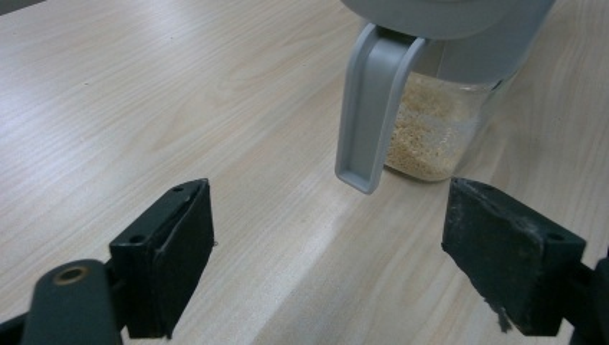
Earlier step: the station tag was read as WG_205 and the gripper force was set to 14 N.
Question: How far from the camera would you say pixel (36, 154) is? I need it in centimetres. Round it. Use a full sentence.
Answer: The distance between the lens and pixel (36, 154) is 21 cm.

Question: Please compute the straight-line distance between pixel (36, 154) and the jar seen at (438, 135). I need it in centimetres. Round it. Use a full sentence.
Answer: In the real scene, pixel (36, 154) and the jar seen at (438, 135) are separated by 25 cm, point to point.

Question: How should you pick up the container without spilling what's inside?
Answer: I should grip it firmly by the grey handle and keep it upright as I lift it slowly.

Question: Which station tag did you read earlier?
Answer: The station tag I read was WG_205.

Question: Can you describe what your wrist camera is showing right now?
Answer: I see a pale wood-grain surface with a clear container of tan granules standing on it. The container has a grey top and a grey handle that hangs down towards me. The two dark jaws of my gripper are open at the left and right edges of the view.

